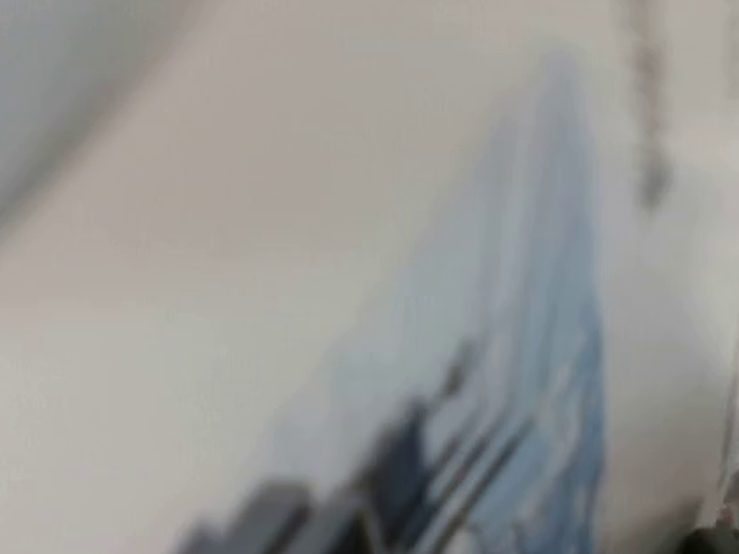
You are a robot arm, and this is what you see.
Tell me the distance from the viewpoint to point 15,84. In mm, please. No need to be exact.
252 mm
Estimate the distance between the camera and point 85,61. In mm, please. No need to be exact.
264 mm
Kindly provide the distance between point 6,25 and point 89,41. In mm, please. No need to be exact.
20 mm
What's the depth of point 6,25 in this frame, in mm? No need to be exact.
258 mm
Point 103,16 — depth, in mm? No need to be exact.
271 mm
